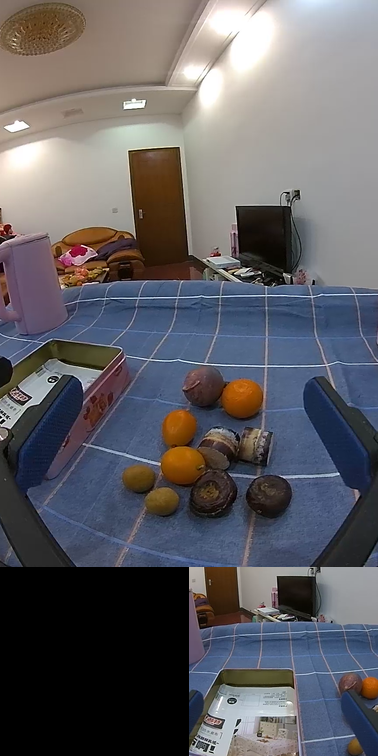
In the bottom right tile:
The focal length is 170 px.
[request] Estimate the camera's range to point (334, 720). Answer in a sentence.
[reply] Its depth is about 26.3 cm.
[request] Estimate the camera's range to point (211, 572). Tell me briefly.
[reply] About 353.1 cm from the camera.
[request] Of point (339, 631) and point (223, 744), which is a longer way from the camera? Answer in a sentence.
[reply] That's point (339, 631).
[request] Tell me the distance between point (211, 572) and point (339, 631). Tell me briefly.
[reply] Just about 423.3 cm.
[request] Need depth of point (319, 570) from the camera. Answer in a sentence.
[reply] That's 159.5 cm.
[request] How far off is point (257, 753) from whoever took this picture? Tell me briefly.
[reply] Depth: 20.9 cm.
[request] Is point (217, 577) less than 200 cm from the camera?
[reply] No
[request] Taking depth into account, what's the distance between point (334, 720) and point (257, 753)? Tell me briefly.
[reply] roughly 13.7 cm
